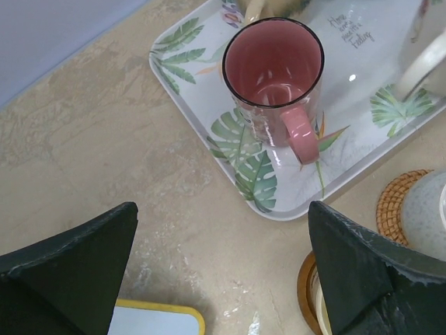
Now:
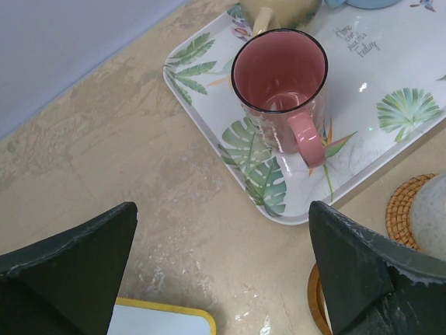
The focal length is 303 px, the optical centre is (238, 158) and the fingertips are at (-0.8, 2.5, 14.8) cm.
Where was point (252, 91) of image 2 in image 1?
[243, 83]
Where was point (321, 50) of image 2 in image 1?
[317, 41]
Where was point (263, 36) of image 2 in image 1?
[257, 24]
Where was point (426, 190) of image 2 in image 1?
[418, 188]
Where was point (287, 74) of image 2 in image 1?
[280, 65]
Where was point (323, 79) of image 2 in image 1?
[319, 73]
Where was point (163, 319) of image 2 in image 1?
[151, 317]
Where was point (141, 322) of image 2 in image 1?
[127, 322]
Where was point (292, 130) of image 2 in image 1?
[285, 125]
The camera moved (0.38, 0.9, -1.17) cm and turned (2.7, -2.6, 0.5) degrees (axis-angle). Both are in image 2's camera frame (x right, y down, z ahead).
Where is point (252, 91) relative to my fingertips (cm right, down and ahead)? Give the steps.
Match in image 1: (243, 83)
Lens distortion: small
Corrected for the turn = (243, 83) rotated by (-2.7, 2.6, -0.5) degrees = (256, 98)
Shift in y = 98 - 91 = 7 px, too small to triangulate
Depth by eye ≈ 31.9 cm
Right of the camera = (x - centre x) · depth / focal length = (252 - 238) · 31.9 / 303 = 1.5 cm
Down from the camera = (y - centre y) · depth / focal length = (91 - 158) · 31.9 / 303 = -7.1 cm
Offset = (right, down, depth) - fingertips = (1.5, -7.1, 31.9) - (-0.8, 2.5, 14.8) = (2.3, -9.6, 17.1) cm
Between the fingers? no
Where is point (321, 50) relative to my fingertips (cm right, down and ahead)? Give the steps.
Match in image 1: (317, 41)
Lens distortion: small
Corrected for the turn = (317, 41) rotated by (-2.7, 2.6, -0.5) degrees = (329, 55)
Shift in x = 329 - 321 = 8 px, too small to triangulate
Depth by eye ≈ 26.3 cm
Right of the camera = (x - centre x) · depth / focal length = (321 - 238) · 26.3 / 303 = 7.2 cm
Down from the camera = (y - centre y) · depth / focal length = (50 - 158) · 26.3 / 303 = -9.4 cm
Offset = (right, down, depth) - fingertips = (7.2, -9.4, 26.3) - (-0.8, 2.5, 14.8) = (8.0, -11.9, 11.5) cm
Between the fingers? no
